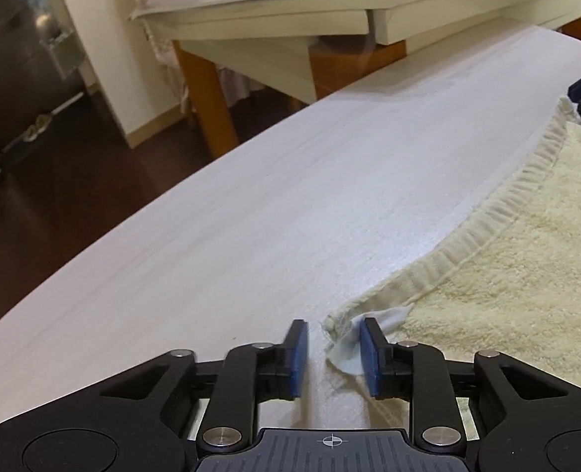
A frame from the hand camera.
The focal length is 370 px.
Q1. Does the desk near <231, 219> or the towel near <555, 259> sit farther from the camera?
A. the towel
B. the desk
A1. B

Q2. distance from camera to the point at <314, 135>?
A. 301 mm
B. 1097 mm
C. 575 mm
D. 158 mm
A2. A

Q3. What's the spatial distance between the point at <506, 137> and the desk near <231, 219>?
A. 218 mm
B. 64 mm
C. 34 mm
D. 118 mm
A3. A

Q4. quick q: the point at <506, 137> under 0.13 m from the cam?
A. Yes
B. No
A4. B

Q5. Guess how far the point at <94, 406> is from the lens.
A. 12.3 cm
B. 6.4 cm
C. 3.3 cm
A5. B

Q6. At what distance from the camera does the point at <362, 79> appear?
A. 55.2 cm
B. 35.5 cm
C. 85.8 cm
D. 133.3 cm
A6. B

